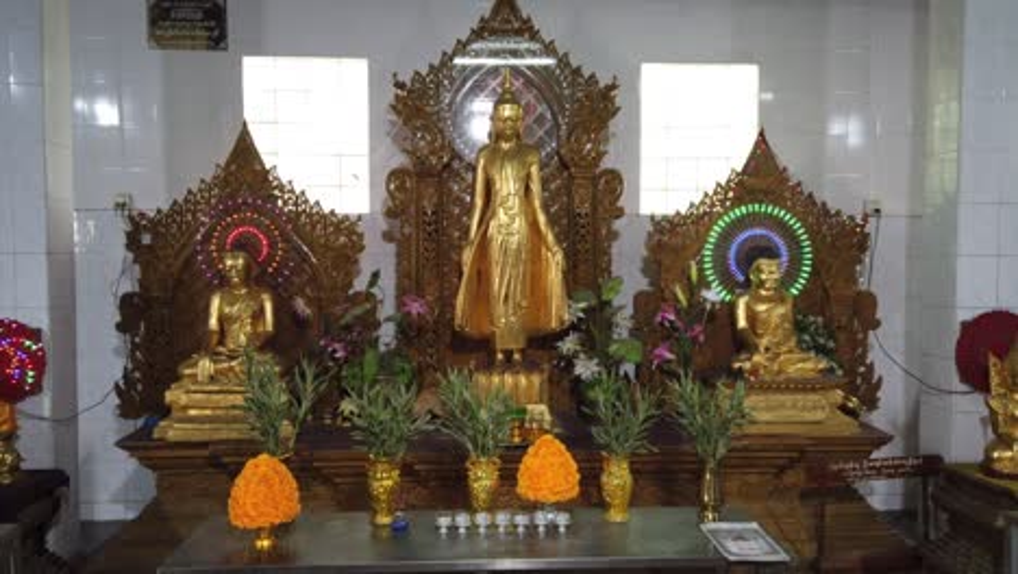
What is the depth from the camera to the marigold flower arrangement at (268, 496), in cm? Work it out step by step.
Edge pixels: (263, 453), (263, 528)
True size across the view ≈ 23.5 cm
Apparent size = 528 − 453 = 75 px
Focal length ≈ 880 px
Distance from the camera = focal length × true size ÷ apparent size = 880 × 23.5 ÷ 75 = 275.7 cm
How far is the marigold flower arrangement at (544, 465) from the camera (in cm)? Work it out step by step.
Edge pixels: (547, 433), (547, 504)
True size across the view ≈ 24.3 cm
Apparent size = 504 − 433 = 71 px
Distance from the camera = focal length × true size ÷ apparent size = 880 × 24.3 ÷ 71 = 301.2 cm
